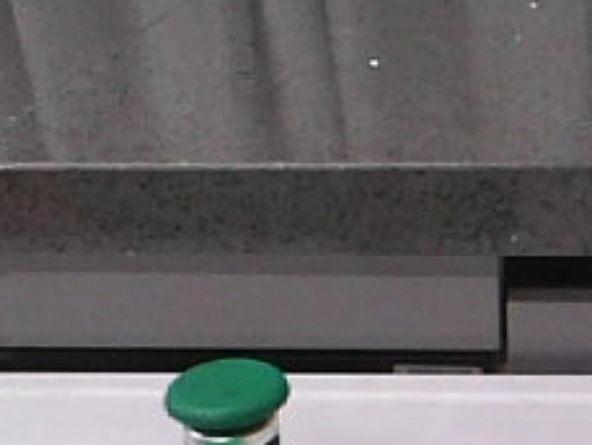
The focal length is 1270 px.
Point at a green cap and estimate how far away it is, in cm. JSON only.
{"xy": [231, 394], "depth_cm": 39.0}
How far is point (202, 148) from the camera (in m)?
0.538
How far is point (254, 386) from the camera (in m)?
0.394
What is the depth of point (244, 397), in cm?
38.9
